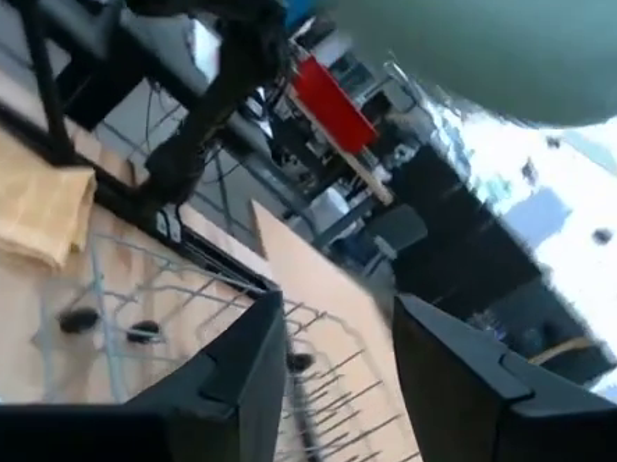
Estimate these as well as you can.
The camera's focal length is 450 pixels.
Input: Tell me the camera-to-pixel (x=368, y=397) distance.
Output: 1.151 metres
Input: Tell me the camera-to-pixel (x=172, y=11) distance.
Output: 0.348 metres
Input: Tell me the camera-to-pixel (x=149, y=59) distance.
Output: 0.948 metres
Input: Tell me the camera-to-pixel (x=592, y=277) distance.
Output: 4.153 metres
